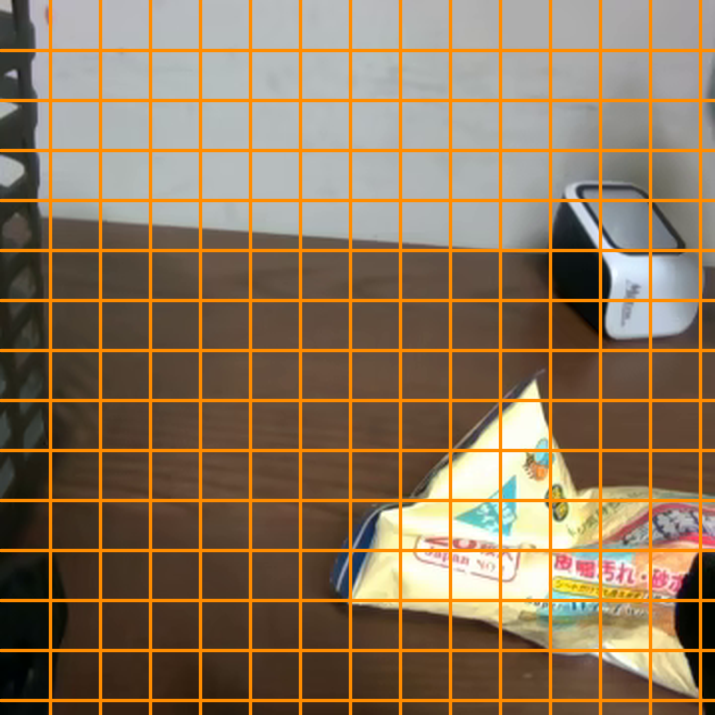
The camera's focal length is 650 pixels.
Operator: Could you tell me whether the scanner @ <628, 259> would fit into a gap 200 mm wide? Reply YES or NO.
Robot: YES.
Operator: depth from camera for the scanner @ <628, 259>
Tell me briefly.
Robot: Looks like 477 mm.
